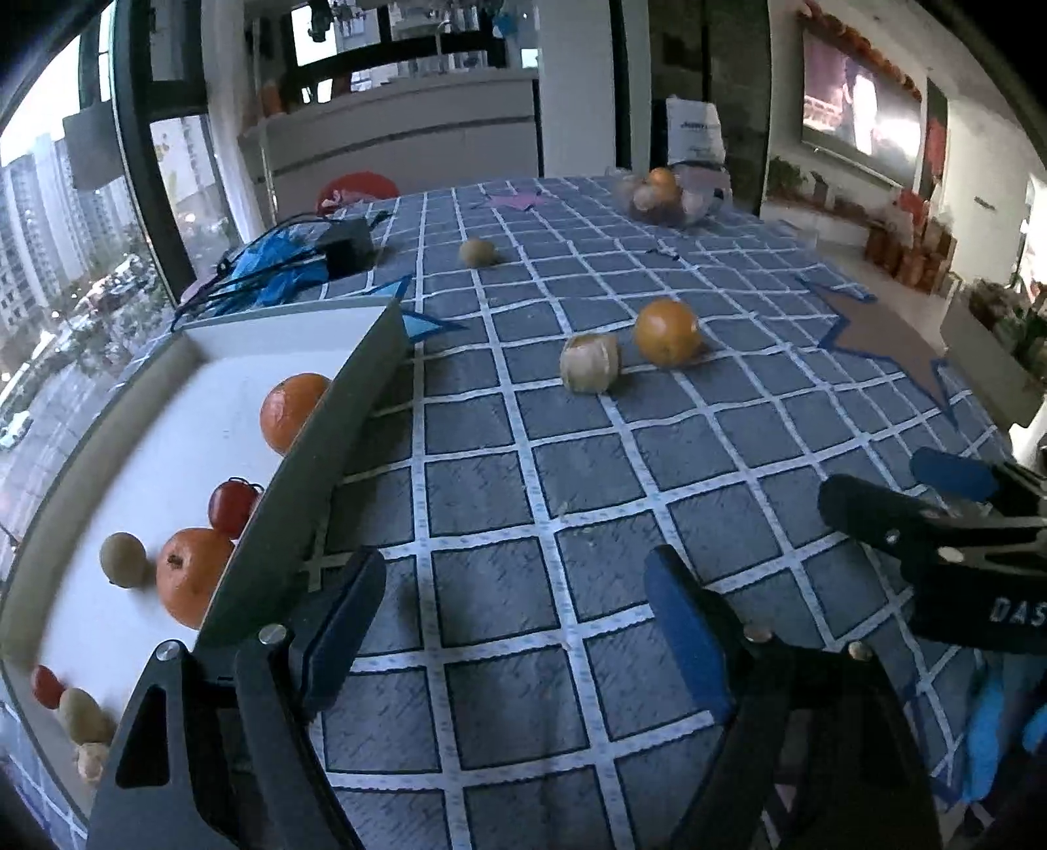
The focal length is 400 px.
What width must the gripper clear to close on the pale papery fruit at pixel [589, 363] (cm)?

2.8 cm

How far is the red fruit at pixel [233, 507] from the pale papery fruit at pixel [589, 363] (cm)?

15.9 cm

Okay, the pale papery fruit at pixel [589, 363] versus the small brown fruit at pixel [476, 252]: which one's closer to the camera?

the pale papery fruit

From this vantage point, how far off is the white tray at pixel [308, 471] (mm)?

136 mm

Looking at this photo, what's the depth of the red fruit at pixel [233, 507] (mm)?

127 mm

